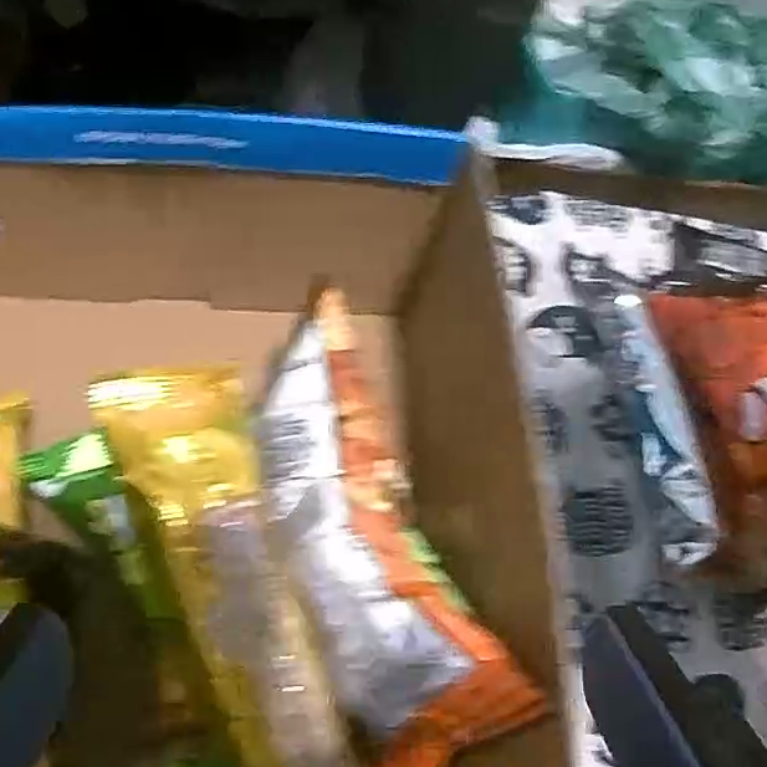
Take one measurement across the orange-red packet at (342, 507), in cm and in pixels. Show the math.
True span ≈ 13.6 cm
Opposite edges: (273, 369), (464, 746)
Span in the image = √((464 - 273)² + (746 - 369)²) = 423 px
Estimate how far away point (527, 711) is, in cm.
18.2
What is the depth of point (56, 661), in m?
0.10
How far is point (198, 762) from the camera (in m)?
0.22
